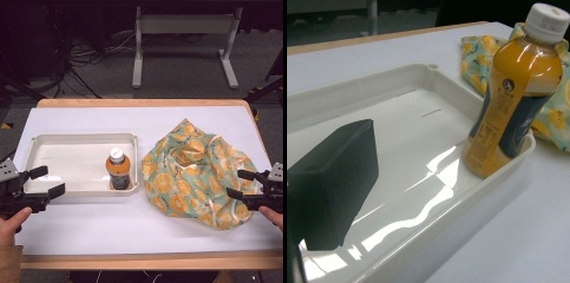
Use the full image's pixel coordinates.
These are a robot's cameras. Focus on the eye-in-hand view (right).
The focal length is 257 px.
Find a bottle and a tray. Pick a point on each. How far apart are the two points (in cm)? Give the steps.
Bottle: at (510, 100), depth ~ 21.3 cm
Tray: at (327, 100), depth ~ 29.1 cm
Gap in the image plane ~ 19.3 cm
Depth gap = 29.1 - 21.3 = 7.8 cm
Total distance = sqrt(gap in the image plane**2 + depth gap**2) = sqrt(19.3**2 + 7.8**2) = 20.8 cm
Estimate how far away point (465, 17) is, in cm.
162.4
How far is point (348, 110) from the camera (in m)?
0.313
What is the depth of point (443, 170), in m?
0.277
